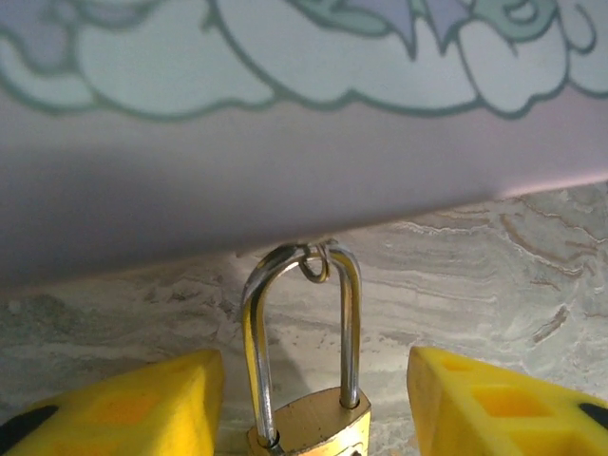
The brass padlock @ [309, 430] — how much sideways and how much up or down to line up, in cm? left 0.1 centimeters / down 0.4 centimeters
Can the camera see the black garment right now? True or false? false
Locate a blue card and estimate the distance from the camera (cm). no blue card in view
